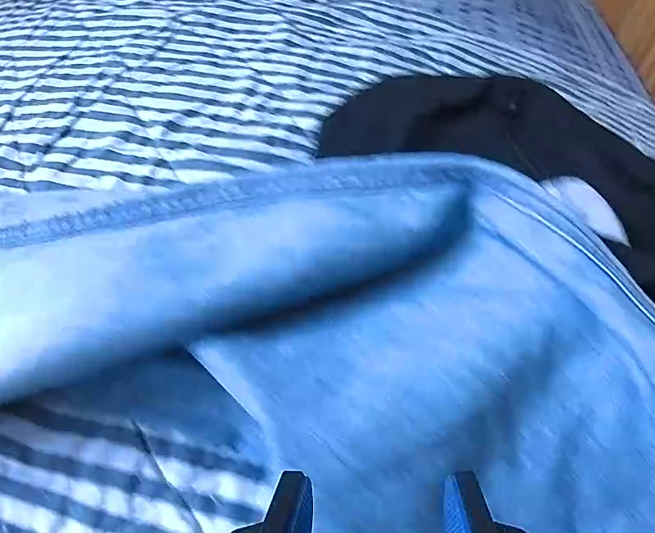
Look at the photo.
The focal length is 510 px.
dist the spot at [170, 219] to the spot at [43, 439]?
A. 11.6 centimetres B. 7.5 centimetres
A
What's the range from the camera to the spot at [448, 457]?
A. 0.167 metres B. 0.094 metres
A
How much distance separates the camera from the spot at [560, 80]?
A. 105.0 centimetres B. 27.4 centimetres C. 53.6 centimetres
C
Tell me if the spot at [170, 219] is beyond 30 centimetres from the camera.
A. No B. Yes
A
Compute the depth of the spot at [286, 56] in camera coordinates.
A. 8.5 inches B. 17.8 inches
B
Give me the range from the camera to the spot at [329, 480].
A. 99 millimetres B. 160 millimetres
B
